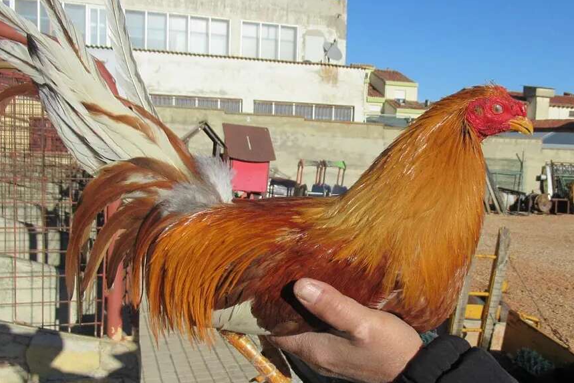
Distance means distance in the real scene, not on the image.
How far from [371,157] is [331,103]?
481 cm

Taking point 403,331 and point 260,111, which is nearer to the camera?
point 403,331

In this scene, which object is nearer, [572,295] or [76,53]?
[76,53]

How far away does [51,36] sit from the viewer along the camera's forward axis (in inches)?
83.1

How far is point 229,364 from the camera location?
15.0ft

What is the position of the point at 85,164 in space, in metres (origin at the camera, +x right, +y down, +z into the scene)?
(-0.92, -0.12, 2.37)

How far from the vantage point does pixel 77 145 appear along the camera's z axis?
88.1 inches

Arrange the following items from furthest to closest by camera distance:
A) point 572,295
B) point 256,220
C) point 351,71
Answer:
point 351,71 > point 572,295 > point 256,220

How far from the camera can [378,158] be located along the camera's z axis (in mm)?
2038

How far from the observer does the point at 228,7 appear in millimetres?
22290

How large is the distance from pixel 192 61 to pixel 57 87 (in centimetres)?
1976

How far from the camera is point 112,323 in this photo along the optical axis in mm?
4570

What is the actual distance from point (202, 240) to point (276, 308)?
0.49 metres

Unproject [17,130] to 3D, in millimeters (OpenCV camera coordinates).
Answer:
(-2763, -626, 5324)

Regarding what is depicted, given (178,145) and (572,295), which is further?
(572,295)

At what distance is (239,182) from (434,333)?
22.8ft

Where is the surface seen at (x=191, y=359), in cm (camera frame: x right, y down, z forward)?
(-86, 151, 465)

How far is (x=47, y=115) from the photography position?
7.06 feet

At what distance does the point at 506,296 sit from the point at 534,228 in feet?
26.2

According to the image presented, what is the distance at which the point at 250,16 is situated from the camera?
73.8ft

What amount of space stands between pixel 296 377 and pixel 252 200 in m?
2.60

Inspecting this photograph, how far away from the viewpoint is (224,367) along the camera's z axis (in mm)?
4509

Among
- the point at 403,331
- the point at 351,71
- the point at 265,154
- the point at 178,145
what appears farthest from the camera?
the point at 351,71
